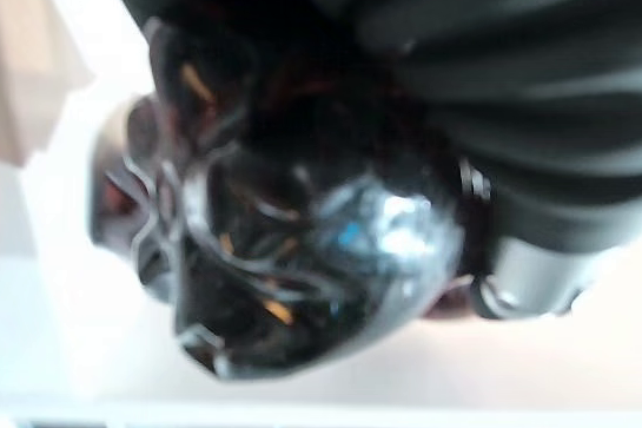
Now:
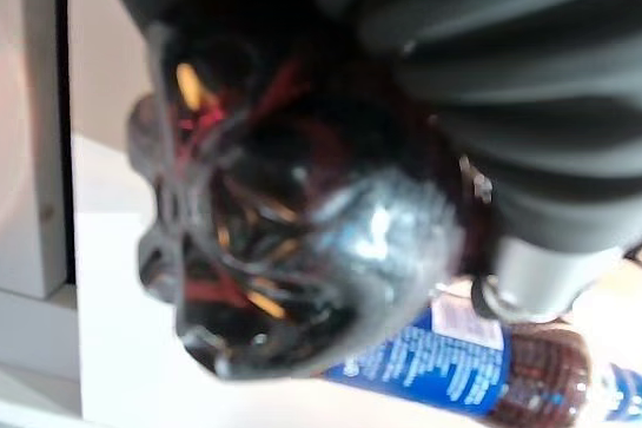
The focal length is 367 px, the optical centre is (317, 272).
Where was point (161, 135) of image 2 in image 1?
on the gripper
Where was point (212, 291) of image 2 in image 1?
moved
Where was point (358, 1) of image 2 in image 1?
on the gripper
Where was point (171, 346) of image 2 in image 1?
[46, 291]
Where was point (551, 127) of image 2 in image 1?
on the gripper
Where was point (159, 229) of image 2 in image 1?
on the gripper
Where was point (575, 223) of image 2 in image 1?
on the gripper
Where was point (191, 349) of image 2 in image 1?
on the gripper
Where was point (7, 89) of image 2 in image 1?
out of view
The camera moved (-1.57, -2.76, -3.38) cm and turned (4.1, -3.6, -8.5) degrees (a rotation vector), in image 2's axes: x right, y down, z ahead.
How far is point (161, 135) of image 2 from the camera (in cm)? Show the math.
Same point in image 1: it moves with the camera, so can't triangulate
Depth ~ 6.5 cm
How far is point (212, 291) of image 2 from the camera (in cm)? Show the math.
Same point in image 1: it moved, so can't triangulate
Depth ~ 6.5 cm
